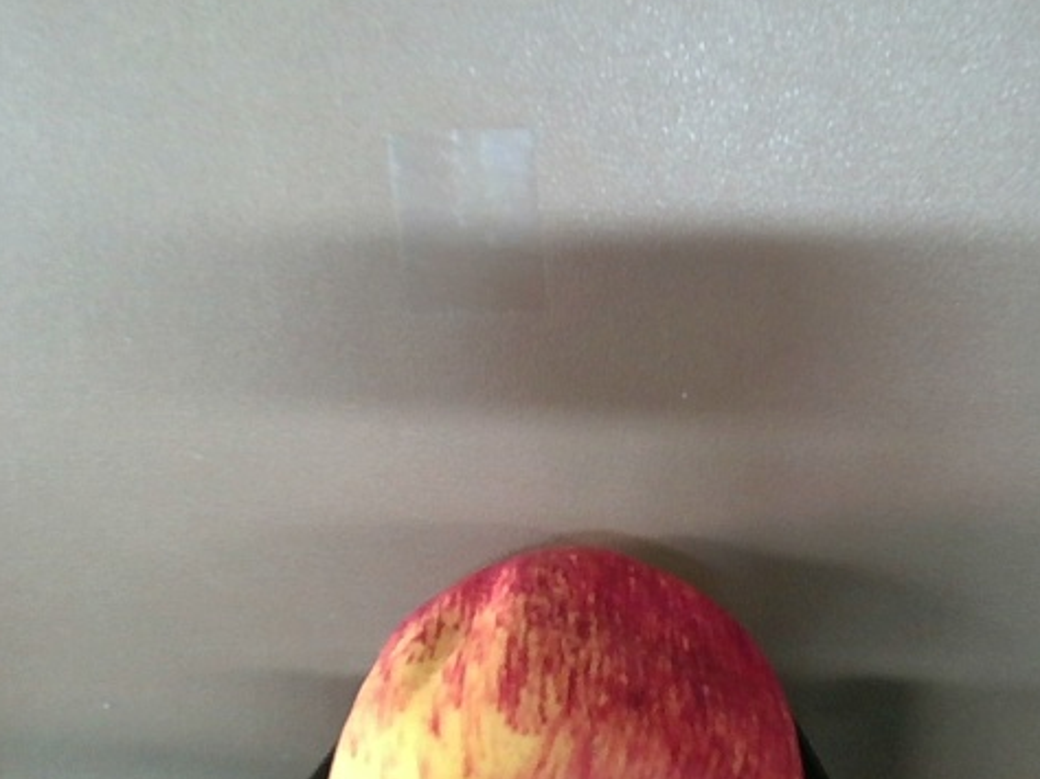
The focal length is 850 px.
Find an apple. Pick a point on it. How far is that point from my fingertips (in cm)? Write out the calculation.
Where the fingertips would meet: pixel (578, 741), depth: about 16.4 cm
Apple: pixel (569, 751), depth: about 9.9 cm
Ahead = object depth - fingertip depth = 9.9 - 16.4 = -6.5 cm
Right of the fingertips: about 0.3 cm
Down from the fingertips: about -2.4 cm
Straight-line distance = sqrt(ahead^2 + right^2 + down^2) = sqrt((-6.5)^2 + 0.3^2 + (-2.4)^2) = 6.9 cm
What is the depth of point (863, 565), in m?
0.15
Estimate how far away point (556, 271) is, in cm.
13.9
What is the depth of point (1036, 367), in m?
0.14
